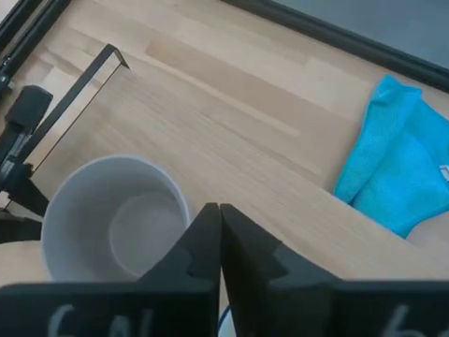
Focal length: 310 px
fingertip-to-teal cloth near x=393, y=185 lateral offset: Right by 23 centimetres.
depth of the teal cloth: 37 centimetres.
